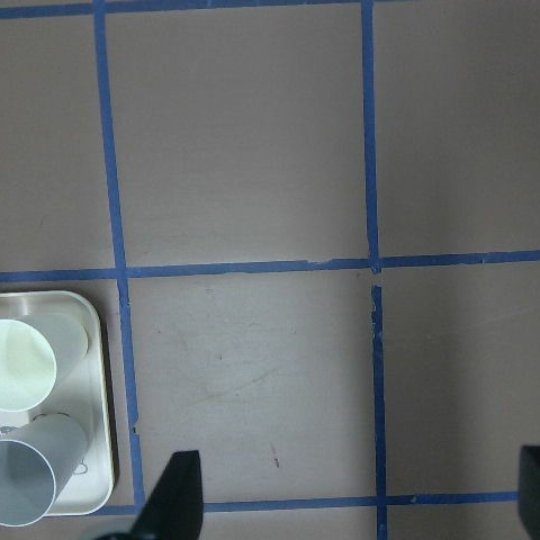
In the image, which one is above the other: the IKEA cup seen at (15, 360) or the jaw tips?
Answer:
The IKEA cup seen at (15, 360) appears above the jaw tips in the image.
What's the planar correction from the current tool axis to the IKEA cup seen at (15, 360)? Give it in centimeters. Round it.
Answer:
The alignment correction needed for the IKEA cup seen at (15, 360) in gripper coordinates is 29 centimeters to the left and 6 centimeters down.
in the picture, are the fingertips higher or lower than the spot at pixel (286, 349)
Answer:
In the picture, the fingertips appear lower than the spot at pixel (286, 349).
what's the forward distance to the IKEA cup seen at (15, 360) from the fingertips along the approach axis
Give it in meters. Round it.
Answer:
In the pointing direction, the distance still to close between the jaws and the IKEA cup seen at (15, 360) is 0.31 meters.
